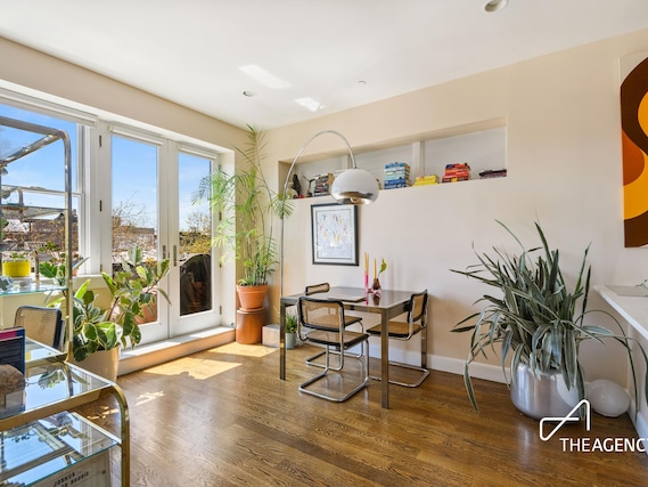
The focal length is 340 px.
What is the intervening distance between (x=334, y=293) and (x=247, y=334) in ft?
4.97

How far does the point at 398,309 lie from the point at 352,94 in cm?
225

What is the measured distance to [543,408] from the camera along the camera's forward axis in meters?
2.32

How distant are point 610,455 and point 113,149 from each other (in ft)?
15.6

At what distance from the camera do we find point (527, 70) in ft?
9.56

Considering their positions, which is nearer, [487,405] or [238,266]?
[487,405]

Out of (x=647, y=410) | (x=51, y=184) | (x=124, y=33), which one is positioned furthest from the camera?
(x=51, y=184)

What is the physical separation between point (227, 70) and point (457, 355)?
3440 millimetres

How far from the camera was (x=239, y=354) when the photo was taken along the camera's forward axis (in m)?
3.92

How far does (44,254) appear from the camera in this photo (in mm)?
1893

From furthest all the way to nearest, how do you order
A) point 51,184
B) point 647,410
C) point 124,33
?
point 51,184
point 124,33
point 647,410

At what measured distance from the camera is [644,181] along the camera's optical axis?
2466mm

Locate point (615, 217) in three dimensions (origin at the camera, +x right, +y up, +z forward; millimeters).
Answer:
(2249, 202, 2586)

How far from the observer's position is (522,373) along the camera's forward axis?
2.43 meters

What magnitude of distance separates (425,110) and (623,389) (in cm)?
285

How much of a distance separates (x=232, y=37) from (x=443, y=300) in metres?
2.94

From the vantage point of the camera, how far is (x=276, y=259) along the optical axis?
15.0 feet

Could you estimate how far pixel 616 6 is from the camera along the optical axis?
2.25 meters

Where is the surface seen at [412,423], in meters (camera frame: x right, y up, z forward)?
(0.62, -1.26, 2.37)

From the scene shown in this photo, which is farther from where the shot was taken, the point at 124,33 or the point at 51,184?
the point at 51,184

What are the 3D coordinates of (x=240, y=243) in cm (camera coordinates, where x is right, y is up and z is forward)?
(-112, 0, 458)

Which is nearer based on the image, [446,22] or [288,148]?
[446,22]

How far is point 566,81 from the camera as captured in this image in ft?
9.06
